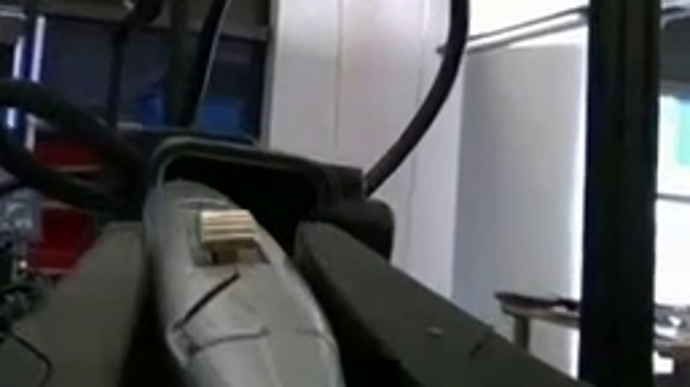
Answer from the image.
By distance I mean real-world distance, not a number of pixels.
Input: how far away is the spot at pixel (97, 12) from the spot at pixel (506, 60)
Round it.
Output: approximately 93 inches
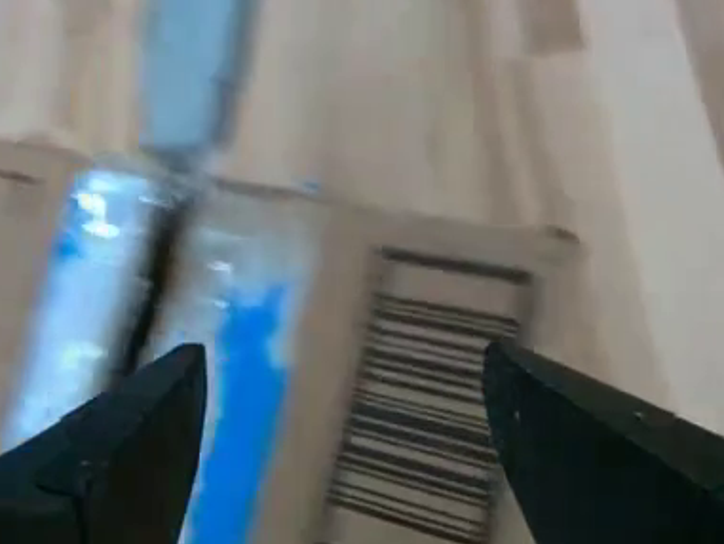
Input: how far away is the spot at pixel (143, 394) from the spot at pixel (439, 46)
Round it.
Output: approximately 12 inches
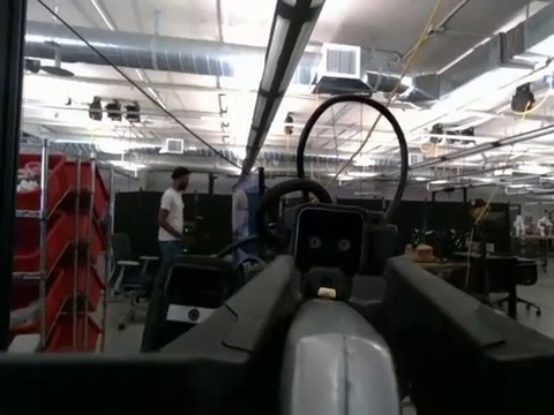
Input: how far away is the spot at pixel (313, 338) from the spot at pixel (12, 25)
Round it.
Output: approximately 26 inches
